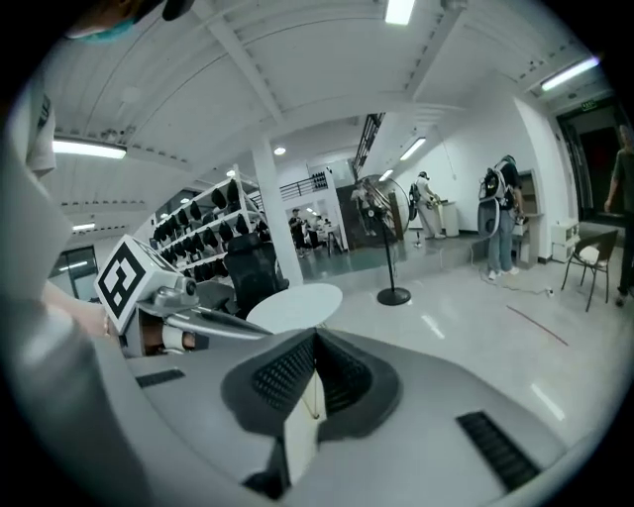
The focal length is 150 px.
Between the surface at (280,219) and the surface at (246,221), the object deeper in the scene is the surface at (280,219).
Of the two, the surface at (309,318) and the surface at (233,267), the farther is the surface at (233,267).
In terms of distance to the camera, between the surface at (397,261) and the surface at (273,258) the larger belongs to the surface at (397,261).
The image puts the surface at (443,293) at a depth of 4.6ft.
